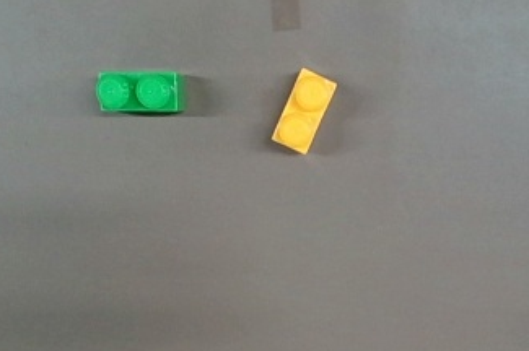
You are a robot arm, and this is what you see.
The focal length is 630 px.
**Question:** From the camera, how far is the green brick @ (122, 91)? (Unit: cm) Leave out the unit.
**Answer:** 49.4

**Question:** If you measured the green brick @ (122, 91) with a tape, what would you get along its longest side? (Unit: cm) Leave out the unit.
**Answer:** 6.7

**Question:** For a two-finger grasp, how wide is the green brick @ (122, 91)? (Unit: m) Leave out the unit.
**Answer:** 0.032

